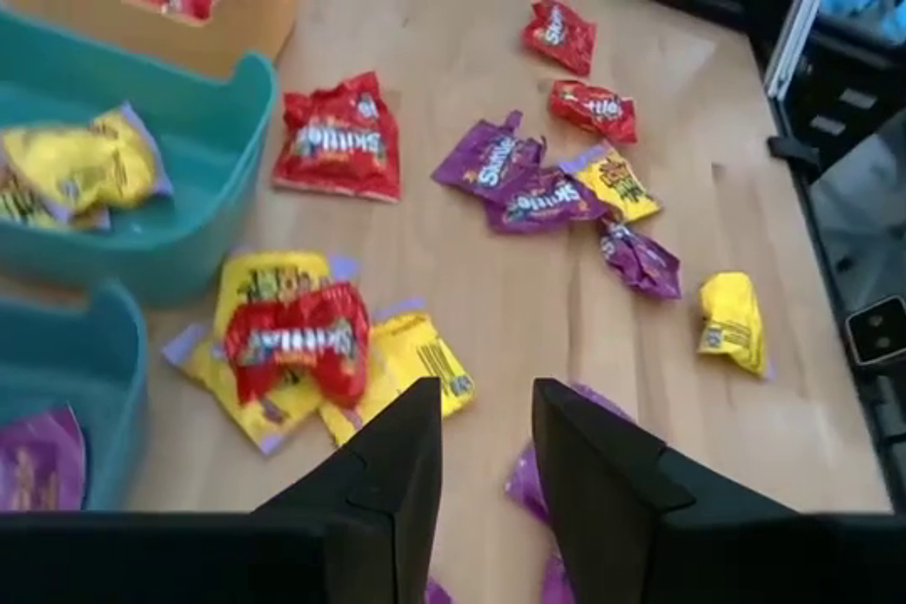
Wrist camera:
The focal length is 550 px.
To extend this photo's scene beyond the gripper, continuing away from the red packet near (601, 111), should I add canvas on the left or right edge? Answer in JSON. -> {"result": "left"}
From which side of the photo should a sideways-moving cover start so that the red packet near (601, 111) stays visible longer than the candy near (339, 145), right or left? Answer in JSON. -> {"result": "left"}
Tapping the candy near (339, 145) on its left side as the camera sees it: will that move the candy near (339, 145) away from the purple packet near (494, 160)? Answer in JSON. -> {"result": "no"}
